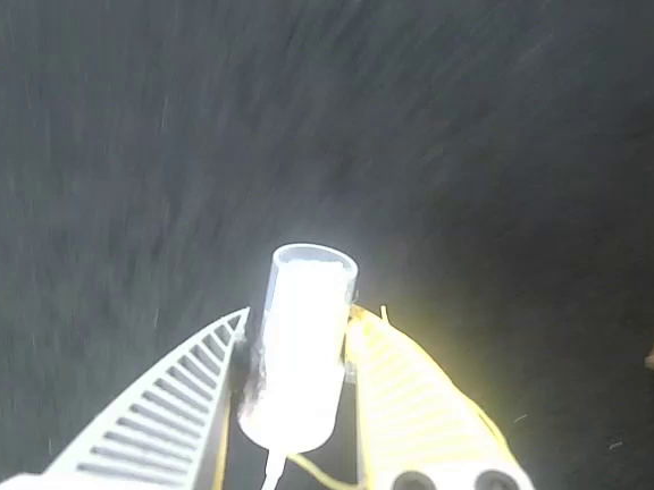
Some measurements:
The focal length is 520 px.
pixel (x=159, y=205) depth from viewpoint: 24.4 centimeters.
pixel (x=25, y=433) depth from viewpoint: 26.2 centimeters.
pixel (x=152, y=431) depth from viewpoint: 8.8 centimeters.
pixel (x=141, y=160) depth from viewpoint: 24.2 centimeters.
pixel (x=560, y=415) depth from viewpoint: 24.4 centimeters.
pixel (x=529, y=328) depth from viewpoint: 24.1 centimeters.
